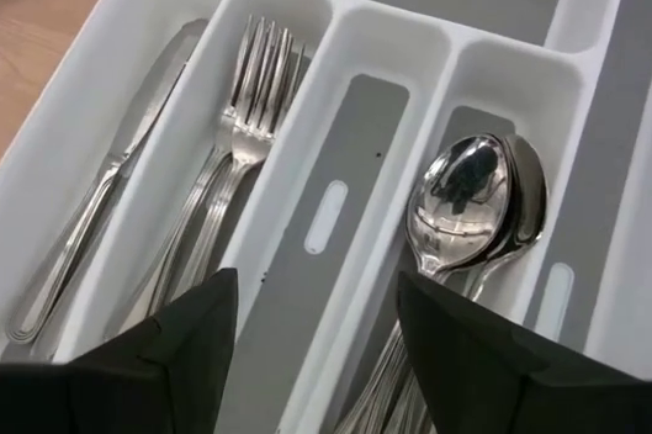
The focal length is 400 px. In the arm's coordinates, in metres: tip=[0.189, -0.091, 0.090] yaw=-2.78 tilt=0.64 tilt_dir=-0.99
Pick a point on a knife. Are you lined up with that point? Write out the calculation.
Knife: pixel (74, 241)
Where the gripper would land if lowered vertically: (331, 300)
Error right in the image ≈ -0.138 m
Error up in the image ≈ 0.032 m
Image right, in the arm's axes = (cos(yaw), sin(yaw)) = (cos(-2.78), sin(-2.78)) = (-0.935, -0.354)
Image up, in the arm's axes = (-sin(yaw), cos(yaw)) = (0.354, -0.935)
Move = error right × image right + error up × image up = -0.138 × (-0.935, -0.354) + 0.032 × (0.354, -0.935) = (0.140, 0.019) m
Target = tip + move = (0.189, -0.091) + (0.140, 0.019) = (0.329, -0.072) m
Length of the move = √(0.140² + 0.019²) = 0.141 m
Lined up (within 0.02 m)? 0.141 ≥ 0.02, so no
